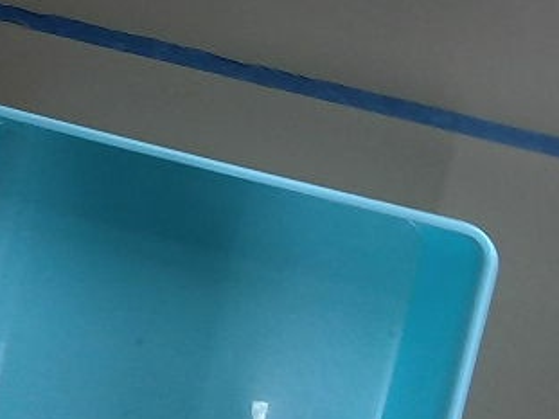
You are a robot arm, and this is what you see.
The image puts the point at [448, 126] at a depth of 43.3 centimeters.
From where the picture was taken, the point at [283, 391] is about 44.0 centimeters away.
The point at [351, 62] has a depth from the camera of 43.1 centimeters.
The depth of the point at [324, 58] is 43.1 centimeters.
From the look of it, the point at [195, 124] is 43.5 centimeters from the camera.
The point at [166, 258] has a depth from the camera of 43.6 centimeters.
